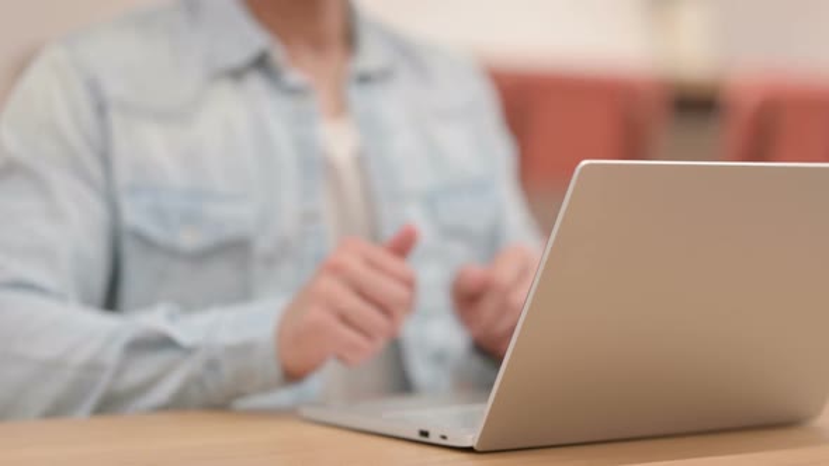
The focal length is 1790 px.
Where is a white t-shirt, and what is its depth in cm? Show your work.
Location: (342, 226)
Edges: (339, 120), (367, 395)
Size in the image = √((367 - 339)² + (395 - 120)²) = 276 px
Physical size ≈ 27.8 cm
Distance from the camera = focal length · physical size / size in the image = 1790 · 27.8 / 276 = 180.3 cm
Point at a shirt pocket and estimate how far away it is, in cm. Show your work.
Location: (186, 249)
Edges: (122, 251), (252, 244)
Size in the image = √((252 - 122)² + (251 - 244)²) = 130 px
Physical size ≈ 12.2 cm
Distance from the camera = focal length · physical size / size in the image = 1790 · 12.2 / 130 = 168.0 cm
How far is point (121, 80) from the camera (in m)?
1.698
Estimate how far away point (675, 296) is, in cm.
115.7
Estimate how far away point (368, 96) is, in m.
1.842
